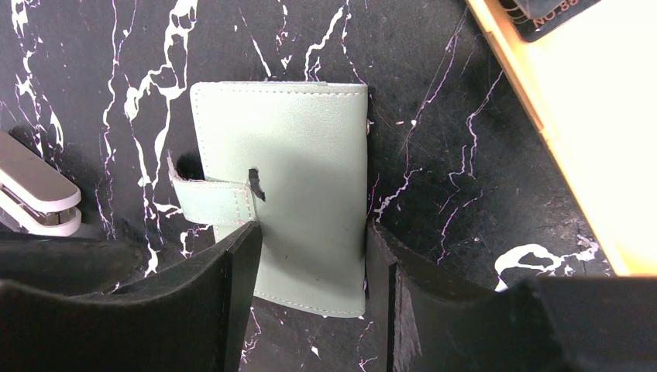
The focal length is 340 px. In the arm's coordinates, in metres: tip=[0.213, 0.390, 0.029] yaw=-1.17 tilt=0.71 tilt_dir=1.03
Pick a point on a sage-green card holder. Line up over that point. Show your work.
Sage-green card holder: at (298, 163)
Where the gripper would land: (311, 229)
Error right in the picture ≈ -0.002 m
Error up in the picture ≈ 0.031 m
Picture right, in the arm's axes = (cos(yaw), sin(yaw)) = (cos(-1.17), sin(-1.17)) = (0.390, -0.921)
Picture up, in the arm's axes = (-sin(yaw), cos(yaw)) = (0.921, 0.390)
Move = error right × picture right + error up × picture up = -0.002 × (0.390, -0.921) + 0.031 × (0.921, 0.390) = (0.028, 0.014) m
Target = tip + move = (0.213, 0.390) + (0.028, 0.014) = (0.241, 0.404) m
Length of the move = √(0.028² + 0.014²) = 0.031 m
Lined up already (within 0.02 m)? 0.031 ≥ 0.02, so no
